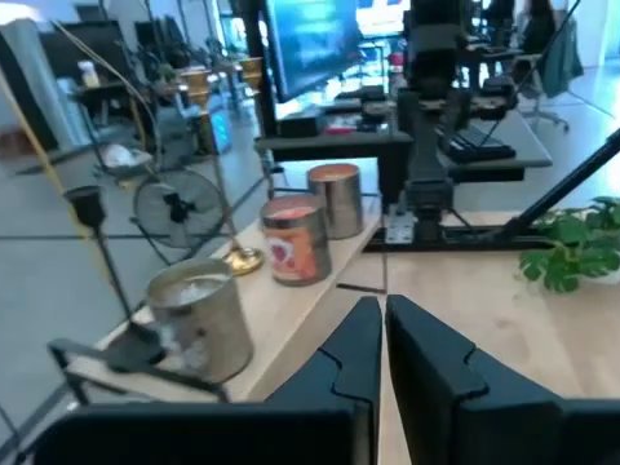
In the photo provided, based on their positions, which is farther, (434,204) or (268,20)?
(268,20)

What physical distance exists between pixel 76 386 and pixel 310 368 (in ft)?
1.445

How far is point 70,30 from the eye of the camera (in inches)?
170.92

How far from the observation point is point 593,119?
13.210 ft

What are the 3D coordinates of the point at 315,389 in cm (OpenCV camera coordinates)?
(0.1, 2.3, 6.0)

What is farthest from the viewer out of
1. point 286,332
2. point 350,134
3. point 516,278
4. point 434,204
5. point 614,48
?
point 614,48

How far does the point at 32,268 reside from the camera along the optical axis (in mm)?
3073

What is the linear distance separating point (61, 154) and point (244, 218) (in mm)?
3358

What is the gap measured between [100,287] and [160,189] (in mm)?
717

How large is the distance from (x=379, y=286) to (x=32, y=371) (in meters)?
2.024

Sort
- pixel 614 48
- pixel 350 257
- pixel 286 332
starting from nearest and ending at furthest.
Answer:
pixel 286 332 → pixel 350 257 → pixel 614 48

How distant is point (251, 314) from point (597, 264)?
1.636ft

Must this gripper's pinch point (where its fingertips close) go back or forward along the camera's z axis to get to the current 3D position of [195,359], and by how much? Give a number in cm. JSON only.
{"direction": "forward", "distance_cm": 25.0}

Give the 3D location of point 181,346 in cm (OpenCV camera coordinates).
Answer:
(-10.6, 9.5, 35.3)

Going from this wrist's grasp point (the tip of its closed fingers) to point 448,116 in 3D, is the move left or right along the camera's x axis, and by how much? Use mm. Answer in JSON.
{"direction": "right", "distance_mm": 152}

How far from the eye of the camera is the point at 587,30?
4.342 meters

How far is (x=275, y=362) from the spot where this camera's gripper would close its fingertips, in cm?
30.9

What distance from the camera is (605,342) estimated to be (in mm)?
534

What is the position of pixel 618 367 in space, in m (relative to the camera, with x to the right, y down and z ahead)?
(0.390, 0.171, 0.496)

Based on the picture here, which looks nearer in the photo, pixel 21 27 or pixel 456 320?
pixel 456 320

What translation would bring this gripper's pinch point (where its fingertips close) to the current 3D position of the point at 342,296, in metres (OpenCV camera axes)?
(0.041, 0.092, 0.619)

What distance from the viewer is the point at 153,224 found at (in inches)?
111.24

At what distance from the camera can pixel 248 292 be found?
50.6 centimetres

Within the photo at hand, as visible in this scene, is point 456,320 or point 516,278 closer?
point 456,320

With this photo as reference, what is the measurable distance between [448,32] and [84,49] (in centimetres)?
458.8

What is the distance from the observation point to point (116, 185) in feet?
14.835

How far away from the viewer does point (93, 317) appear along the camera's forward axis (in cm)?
239.8
